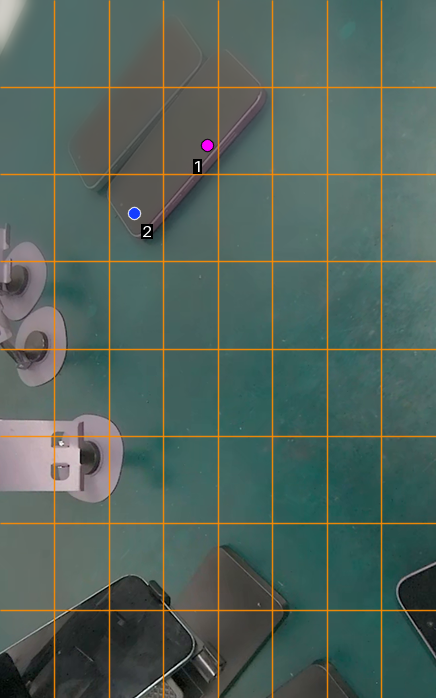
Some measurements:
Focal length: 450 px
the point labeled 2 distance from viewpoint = 44.1 cm
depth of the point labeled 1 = 41.1 cm
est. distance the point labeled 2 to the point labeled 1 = 8.1 cm
